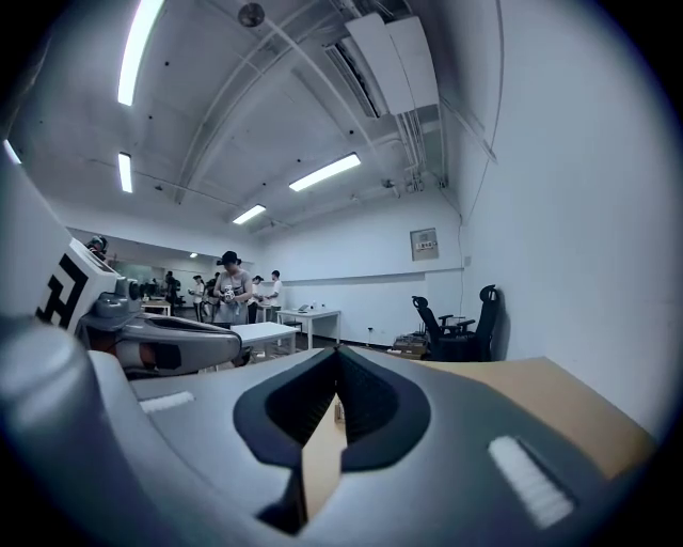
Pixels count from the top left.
Which lies at a shorter distance from the camera: the spot at pixel 440,219 or the spot at pixel 315,246?
The spot at pixel 440,219.
Which lies at a shorter distance from the camera: the spot at pixel 432,145 or the spot at pixel 247,146?
The spot at pixel 432,145.
Which lies at a shorter distance from the camera: the spot at pixel 423,237 or the spot at pixel 244,333?
The spot at pixel 244,333.
What is the distance between the camera and the spot at pixel 402,200 (centimetres)?
282 centimetres.
Could you work out the distance between the spot at pixel 315,246 and the spot at pixel 432,145 (centimetres)?
309 centimetres.
